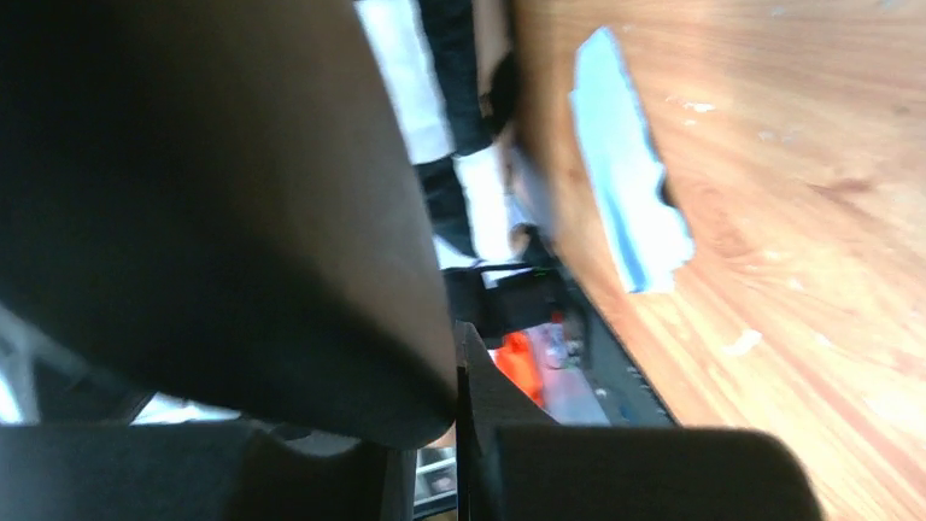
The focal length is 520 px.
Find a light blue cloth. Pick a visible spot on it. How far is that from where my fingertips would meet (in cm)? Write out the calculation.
Where the fingertips would meet: pixel (439, 330), depth ≈ 14.9 cm
Light blue cloth: pixel (644, 223), depth ≈ 28.8 cm
Forward = object depth - fingertip depth = 28.8 - 14.9 = 13.9 cm
Right of the fingertips ≈ 10.8 cm
Down from the fingertips ≈ -4.1 cm
Total distance = √(forward² + right² + down²) = √(13.9² + 10.8² + (-4.1)²) = 18.1 cm
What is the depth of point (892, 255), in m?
0.139
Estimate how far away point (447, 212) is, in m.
0.505
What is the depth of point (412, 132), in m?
0.443
